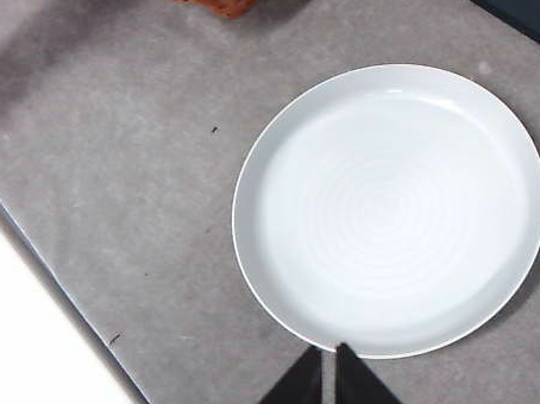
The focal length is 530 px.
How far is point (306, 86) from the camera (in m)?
0.375
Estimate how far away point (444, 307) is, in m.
0.300
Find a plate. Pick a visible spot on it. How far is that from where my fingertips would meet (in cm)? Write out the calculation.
Where the fingertips would meet: at (330, 362), depth ≈ 12.3 cm
Plate: at (389, 208), depth ≈ 32.9 cm
Ahead = object depth − fingertip depth = 32.9 − 12.3 = 20.6 cm
Right of the fingertips ≈ 3.8 cm
Down from the fingertips ≈ -4.5 cm
Distance = √(ahead² + right² + down²) = √(20.6² + 3.8² + (-4.5)²) = 21.4 cm
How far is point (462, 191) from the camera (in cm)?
32.0
